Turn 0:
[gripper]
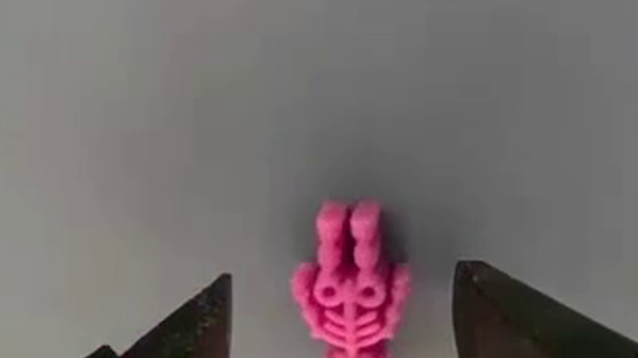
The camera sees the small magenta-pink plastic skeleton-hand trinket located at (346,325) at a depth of 5 inches.
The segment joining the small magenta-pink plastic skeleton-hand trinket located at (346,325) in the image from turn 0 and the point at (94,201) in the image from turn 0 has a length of 2 inches.
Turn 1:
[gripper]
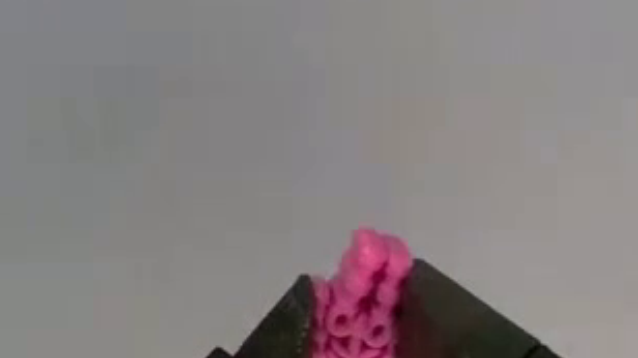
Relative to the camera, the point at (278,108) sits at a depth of 6 inches.
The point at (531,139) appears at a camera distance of 7 inches.
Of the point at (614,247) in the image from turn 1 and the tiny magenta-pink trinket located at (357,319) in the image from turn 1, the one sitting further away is the point at (614,247) in the image from turn 1.
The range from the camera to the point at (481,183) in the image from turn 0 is 5 inches.
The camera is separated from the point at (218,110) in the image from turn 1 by 6 inches.
